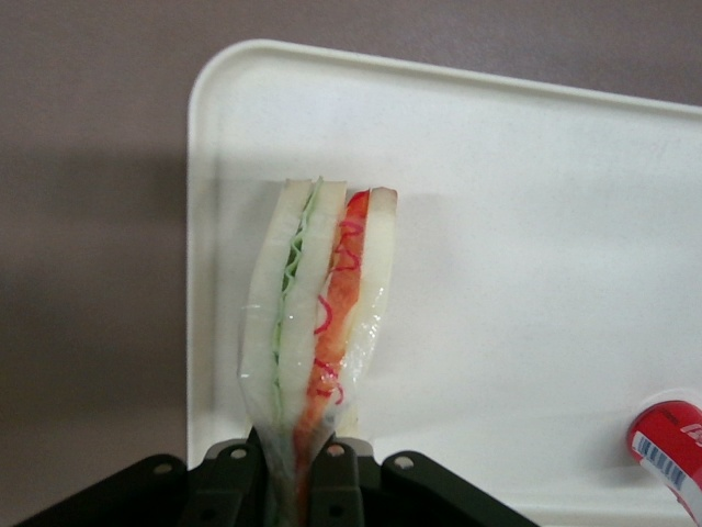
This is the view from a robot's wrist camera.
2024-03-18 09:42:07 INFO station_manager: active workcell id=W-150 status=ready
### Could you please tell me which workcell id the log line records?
The workcell id is W-150.

### camera to the spot at (13, 343) distance pls
Say it as you would aloud.
Twenty-three centimetres.

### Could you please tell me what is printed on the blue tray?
The tray is actually white or off-white rather than blue, and no printing is visible on it.

### Give me the depth of the spot at (275, 79). Say it as you would aloud.
Twenty centimetres.

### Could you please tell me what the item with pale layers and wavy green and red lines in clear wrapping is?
It is a sandwich, possibly a toy or imitation one, in clear wrapping.

### please estimate depth for the sandwich near (321, 318)
Say it as you would aloud.
Thirteen centimetres.

### What's the camera depth reading for the spot at (121, 369)? Say it as you would aloud.
Twenty-four centimetres.

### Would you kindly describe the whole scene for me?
A pale tray with rounded corners rests on a plain brownish-grey surface. A wrapped sandwich is positioned at the black gripper near the bottom of the view, and a red cylindrical item with a barcode is partly visible at the right edge.

